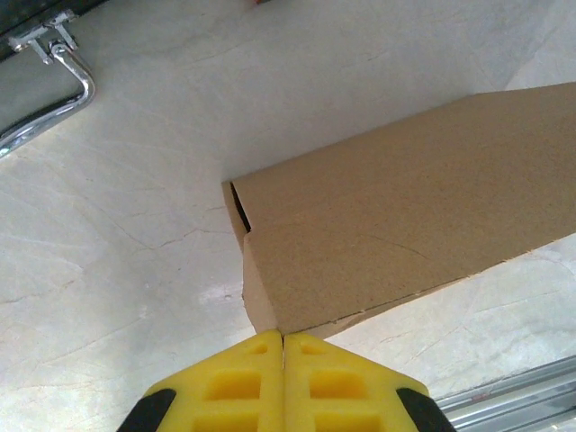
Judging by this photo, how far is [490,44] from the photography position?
263mm

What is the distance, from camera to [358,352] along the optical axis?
0.32 meters

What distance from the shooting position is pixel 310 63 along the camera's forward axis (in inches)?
9.38

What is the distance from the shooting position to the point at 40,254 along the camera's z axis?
0.23m

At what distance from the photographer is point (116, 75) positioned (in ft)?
0.70

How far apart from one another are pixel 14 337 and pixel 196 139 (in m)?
0.19

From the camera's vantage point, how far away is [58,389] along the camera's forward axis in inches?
10.46

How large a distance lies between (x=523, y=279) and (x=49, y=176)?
0.41 metres

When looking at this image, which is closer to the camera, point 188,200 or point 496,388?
point 188,200

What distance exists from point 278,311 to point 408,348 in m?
0.28

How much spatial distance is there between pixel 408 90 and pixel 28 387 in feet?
1.17

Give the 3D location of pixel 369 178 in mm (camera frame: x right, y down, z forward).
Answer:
(38, -17, 156)

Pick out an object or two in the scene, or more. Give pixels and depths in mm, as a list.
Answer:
- metal handle [85, 83]: 199 mm
- box [405, 207]: 134 mm

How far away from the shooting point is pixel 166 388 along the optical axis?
6.3 cm

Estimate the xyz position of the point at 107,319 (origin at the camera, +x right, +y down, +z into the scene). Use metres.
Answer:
(-0.129, 0.075, 0.258)

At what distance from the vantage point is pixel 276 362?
7.3cm

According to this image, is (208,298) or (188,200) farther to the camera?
(208,298)

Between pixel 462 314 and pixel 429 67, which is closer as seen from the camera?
pixel 429 67
